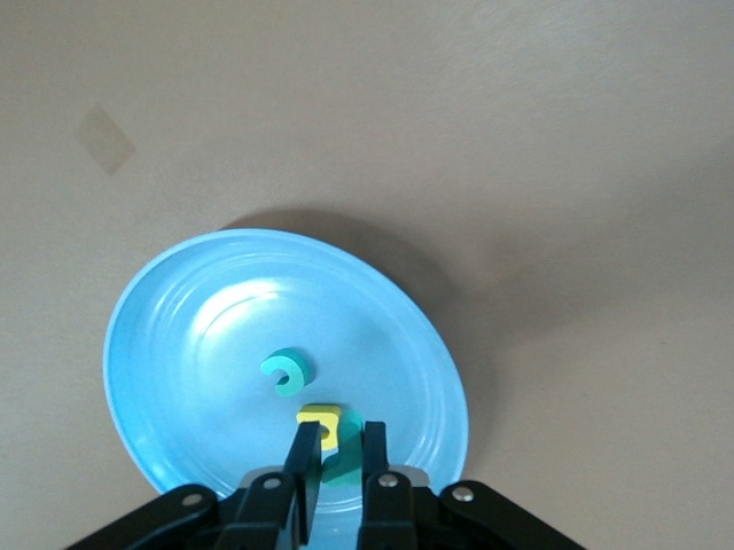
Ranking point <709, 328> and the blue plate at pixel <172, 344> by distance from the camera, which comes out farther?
The blue plate at pixel <172, 344>
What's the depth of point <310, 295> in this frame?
22.6 centimeters
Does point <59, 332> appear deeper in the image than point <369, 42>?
Yes
